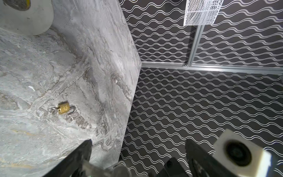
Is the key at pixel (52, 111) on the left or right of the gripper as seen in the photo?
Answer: left
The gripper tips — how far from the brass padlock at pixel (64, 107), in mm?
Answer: 269 mm
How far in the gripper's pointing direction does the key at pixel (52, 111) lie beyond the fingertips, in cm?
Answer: 13.7 cm
